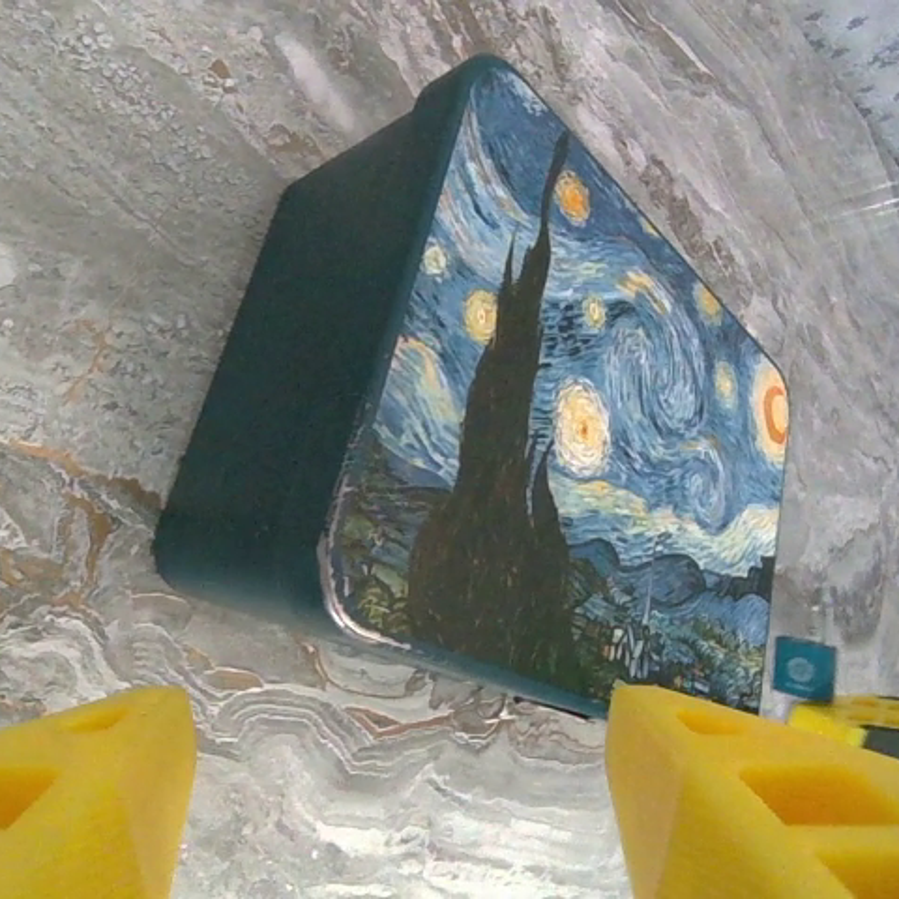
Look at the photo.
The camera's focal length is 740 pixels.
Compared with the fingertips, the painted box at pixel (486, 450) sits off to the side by 17 millimeters to the right.
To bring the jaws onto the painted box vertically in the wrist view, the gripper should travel 8 millimeters up.
